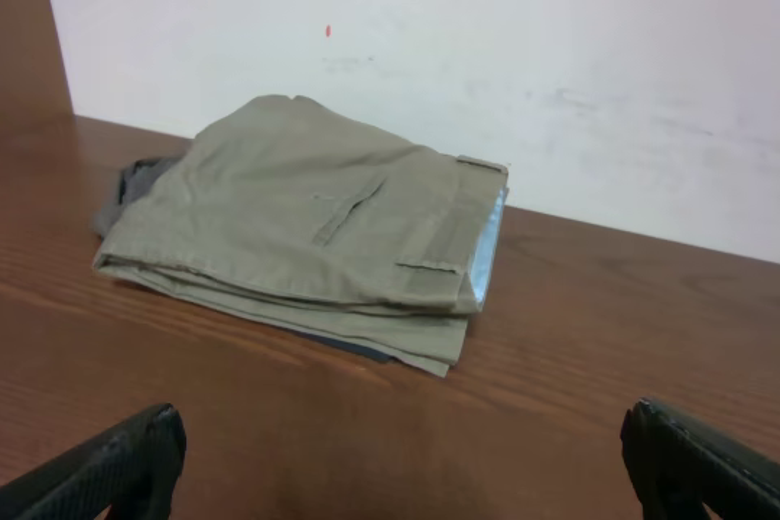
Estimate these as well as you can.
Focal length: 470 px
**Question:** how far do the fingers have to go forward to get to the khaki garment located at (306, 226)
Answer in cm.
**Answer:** roughly 27 cm

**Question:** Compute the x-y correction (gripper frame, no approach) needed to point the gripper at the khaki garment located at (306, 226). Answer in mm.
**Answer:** left by 77 mm, down by 66 mm

